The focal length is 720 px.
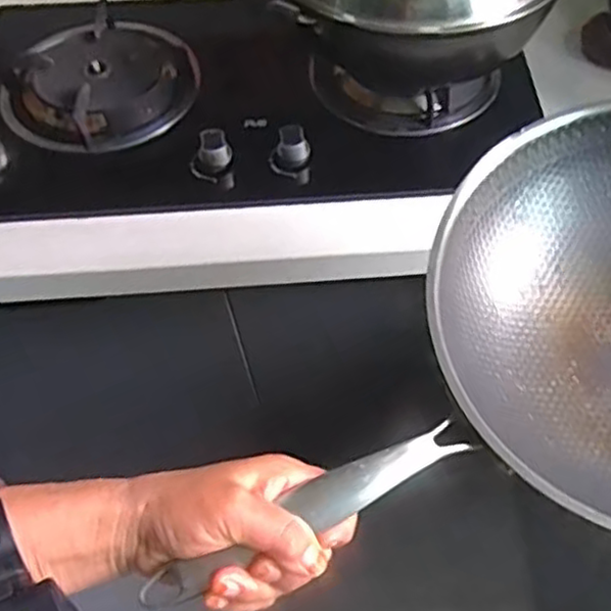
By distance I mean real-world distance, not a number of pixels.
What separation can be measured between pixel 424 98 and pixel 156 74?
1.080ft

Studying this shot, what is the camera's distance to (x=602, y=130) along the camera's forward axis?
0.547 meters

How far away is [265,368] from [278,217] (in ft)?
1.051

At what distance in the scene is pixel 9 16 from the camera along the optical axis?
106.8 centimetres

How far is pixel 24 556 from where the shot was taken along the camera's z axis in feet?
1.262

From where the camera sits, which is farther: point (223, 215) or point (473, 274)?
point (223, 215)

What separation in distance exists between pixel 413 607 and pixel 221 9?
1.038 m

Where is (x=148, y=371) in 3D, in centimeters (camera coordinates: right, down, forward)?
(-22.7, 9.9, 109.7)

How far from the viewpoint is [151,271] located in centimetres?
82.6

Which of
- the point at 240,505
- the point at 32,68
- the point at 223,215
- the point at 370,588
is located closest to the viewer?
the point at 240,505

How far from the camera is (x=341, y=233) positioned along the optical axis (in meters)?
0.827

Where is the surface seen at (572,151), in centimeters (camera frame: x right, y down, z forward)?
(21.0, -12.0, 55.4)

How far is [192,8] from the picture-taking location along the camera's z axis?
1.101m

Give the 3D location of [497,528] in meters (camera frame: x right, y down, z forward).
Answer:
(0.346, 0.403, 1.259)

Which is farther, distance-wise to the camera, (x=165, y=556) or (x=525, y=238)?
(x=525, y=238)

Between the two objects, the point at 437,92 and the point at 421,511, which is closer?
the point at 437,92

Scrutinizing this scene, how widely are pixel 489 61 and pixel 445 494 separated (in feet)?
2.594

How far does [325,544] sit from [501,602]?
96.3cm

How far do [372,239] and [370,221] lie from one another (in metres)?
0.024

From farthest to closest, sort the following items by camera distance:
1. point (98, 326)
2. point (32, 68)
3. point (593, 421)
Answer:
point (98, 326), point (32, 68), point (593, 421)

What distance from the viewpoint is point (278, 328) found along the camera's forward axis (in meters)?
1.065

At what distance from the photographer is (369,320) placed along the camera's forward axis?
1.053 metres

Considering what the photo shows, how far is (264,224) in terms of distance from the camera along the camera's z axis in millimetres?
839
